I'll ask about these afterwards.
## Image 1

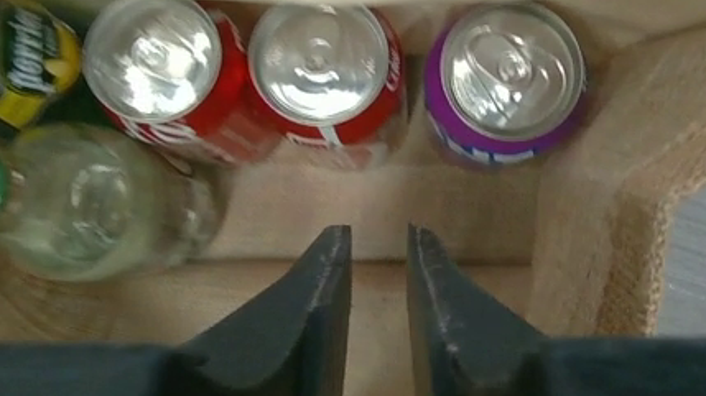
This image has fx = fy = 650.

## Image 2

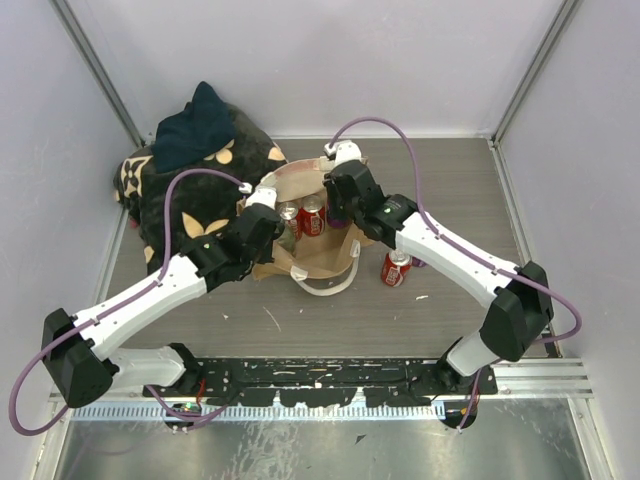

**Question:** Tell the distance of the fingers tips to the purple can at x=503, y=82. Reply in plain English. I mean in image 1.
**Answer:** Distance from the claw tips to the purple can at x=503, y=82 is estimated at 115 mm.

